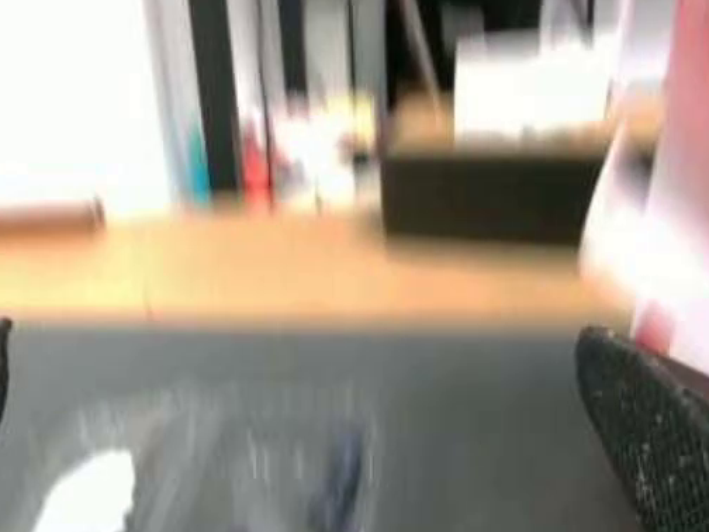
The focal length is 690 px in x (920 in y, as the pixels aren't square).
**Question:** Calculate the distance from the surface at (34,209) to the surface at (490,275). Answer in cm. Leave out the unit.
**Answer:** 53.2

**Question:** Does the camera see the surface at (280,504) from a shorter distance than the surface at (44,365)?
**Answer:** yes

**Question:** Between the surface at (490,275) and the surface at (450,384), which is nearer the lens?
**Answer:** surface at (450,384)

